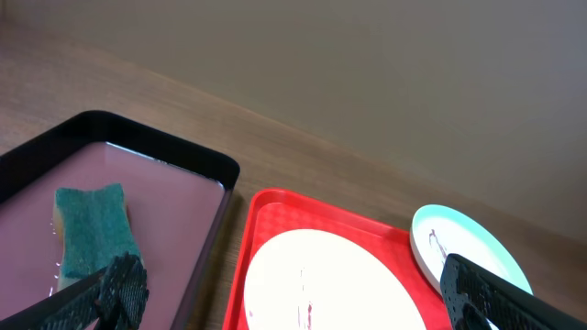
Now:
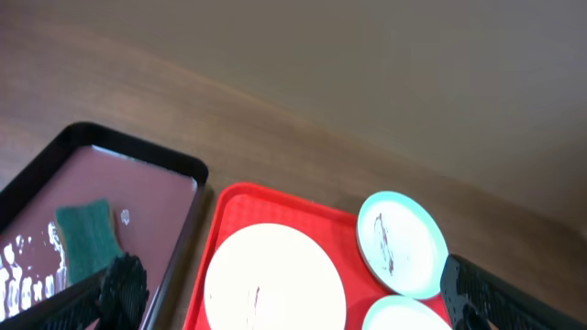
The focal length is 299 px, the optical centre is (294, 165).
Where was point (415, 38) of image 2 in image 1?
[441, 48]
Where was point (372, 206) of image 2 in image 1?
[423, 221]
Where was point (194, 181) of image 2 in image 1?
[221, 185]
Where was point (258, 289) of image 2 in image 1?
[309, 307]
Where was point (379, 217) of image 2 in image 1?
[432, 234]
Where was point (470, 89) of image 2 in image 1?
[501, 99]
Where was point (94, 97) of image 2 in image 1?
[112, 104]
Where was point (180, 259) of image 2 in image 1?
[207, 267]
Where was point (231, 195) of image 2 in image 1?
[263, 203]
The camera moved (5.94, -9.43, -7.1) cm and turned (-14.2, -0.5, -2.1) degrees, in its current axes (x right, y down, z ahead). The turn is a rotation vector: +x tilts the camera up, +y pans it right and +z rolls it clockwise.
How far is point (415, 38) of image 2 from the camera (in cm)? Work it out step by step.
Same point in image 1: (441, 48)
Lens distortion: small
Without the rotation = (441, 48) rotated by (14.2, 0.5, 2.1) degrees = (472, -43)
Disparity in y = -43 - 38 = -81 px
Pixels from centre = -43 - 165 = -208 px
Depth = (focal length · move down - pixels from centre · move ahead) / disparity = (299 · (-9.43) - (-208) · (-7.1)) / (-81) = (-2819.57 - 1476.8) / (-81) = -4296.37 / (-81) = 53.0 cm
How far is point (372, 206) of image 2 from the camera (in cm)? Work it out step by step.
Same point in image 1: (423, 221)
Lens distortion: small
Without the rotation = (423, 221) rotated by (14.2, 0.5, 2.1) degrees = (423, 151)
Disparity in y = 151 - 206 = -55 px
Pixels from centre = 151 - 165 = -14 px
Depth = (focal length · move down - pixels from centre · move ahead) / disparity = (299 · (-9.43) - (-14) · (-7.1)) / (-55) = (-2819.57 - 99.4) / (-55) = -2918.97 / (-55) = 53.1 cm
